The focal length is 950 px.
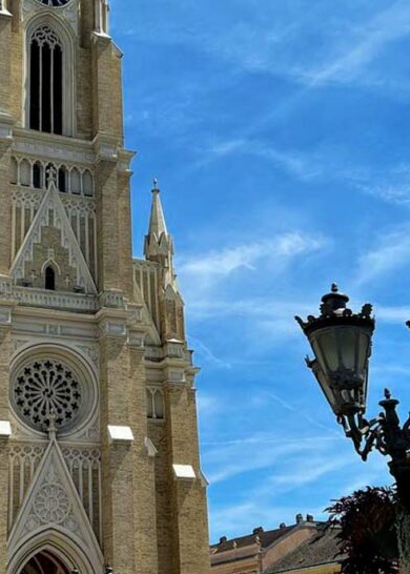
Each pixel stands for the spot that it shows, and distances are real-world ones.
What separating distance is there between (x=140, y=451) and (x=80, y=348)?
5.21 metres

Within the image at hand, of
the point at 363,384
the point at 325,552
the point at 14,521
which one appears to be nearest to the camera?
the point at 363,384

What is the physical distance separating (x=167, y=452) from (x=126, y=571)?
7.68 metres

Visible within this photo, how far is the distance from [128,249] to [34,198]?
5140mm

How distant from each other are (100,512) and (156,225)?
16.9 meters

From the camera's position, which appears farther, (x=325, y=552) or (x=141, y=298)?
(x=325, y=552)

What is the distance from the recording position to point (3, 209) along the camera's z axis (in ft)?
139

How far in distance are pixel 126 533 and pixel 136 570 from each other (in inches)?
60.1

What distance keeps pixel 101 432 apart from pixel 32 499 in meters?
4.34

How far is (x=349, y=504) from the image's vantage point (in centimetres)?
979

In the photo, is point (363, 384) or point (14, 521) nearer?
point (363, 384)

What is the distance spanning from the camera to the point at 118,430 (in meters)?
41.0

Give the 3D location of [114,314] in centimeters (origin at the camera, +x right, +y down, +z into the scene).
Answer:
(-410, 124, 4278)

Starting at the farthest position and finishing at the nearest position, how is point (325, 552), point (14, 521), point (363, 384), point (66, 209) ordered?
point (325, 552), point (66, 209), point (14, 521), point (363, 384)

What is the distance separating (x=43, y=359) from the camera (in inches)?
1644

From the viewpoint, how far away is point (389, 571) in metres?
9.88

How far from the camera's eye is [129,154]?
47.1 m

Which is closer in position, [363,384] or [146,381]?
[363,384]

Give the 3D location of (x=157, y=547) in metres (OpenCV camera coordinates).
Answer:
(-2.15, 11.41, 42.61)

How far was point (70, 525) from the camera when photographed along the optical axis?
3919cm

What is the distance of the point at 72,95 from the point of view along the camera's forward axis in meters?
48.0

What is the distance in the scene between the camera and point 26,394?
134ft

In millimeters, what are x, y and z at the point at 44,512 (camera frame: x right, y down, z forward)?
(-6527, 9134, 38853)
